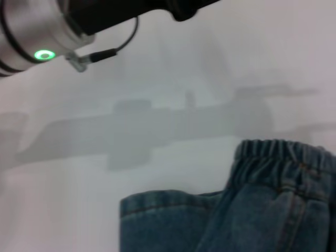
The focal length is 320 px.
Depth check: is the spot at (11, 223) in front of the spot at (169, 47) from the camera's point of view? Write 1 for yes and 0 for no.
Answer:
1
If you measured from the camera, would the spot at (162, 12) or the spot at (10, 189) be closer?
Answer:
spot at (10, 189)
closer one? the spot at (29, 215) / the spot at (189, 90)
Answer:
spot at (29, 215)
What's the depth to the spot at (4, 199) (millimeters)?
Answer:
316
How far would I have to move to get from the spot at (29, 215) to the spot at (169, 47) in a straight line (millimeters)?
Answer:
278
